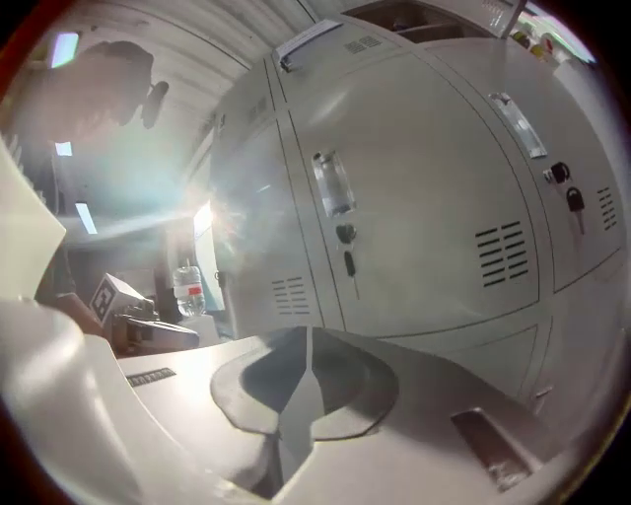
[INFO] camera depth of the slim pull handle located at (334, 184) (inches): 7
[INFO] the key located at (347, 254) to pixel (395, 146) dist (inches): 6
[INFO] pixel (360, 305) → the slim pull handle located at (334, 184) length (inches): 6
